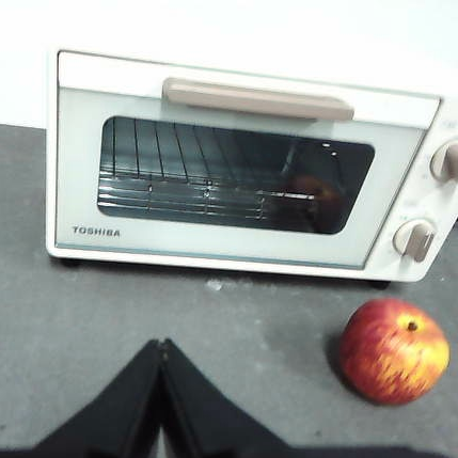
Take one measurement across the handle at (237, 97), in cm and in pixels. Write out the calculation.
Physical span ≈ 13.5 cm
Endpoints: (164, 89), (353, 112)
Apparent span = √((353 - 164)² + (112 - 89)²) = 190 px
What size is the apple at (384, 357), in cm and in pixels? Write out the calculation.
Physical span ≈ 7.7 cm
Endpoints: (356, 387), (427, 315)
Apparent span = √((427 - 356)² + (387 - 315)²) = 101 px
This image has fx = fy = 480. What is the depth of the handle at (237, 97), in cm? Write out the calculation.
Depth = focal length · physical span / apparent span = 480 · 13.5 / 190 = 34.1 cm
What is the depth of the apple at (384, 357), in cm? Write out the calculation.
Depth = focal length · physical span / apparent span = 480 · 7.7 / 101 = 36.6 cm
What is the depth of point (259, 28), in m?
0.67
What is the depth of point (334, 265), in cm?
45.7
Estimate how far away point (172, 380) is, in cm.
10.4
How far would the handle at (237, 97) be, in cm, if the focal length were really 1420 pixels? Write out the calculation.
Depth = focal length · physical span / apparent span = 1420 · 13.5 / 190 = 100.9 cm
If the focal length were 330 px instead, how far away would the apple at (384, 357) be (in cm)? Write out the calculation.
Depth = focal length · physical span / apparent span = 330 · 7.7 / 101 = 25.2 cm
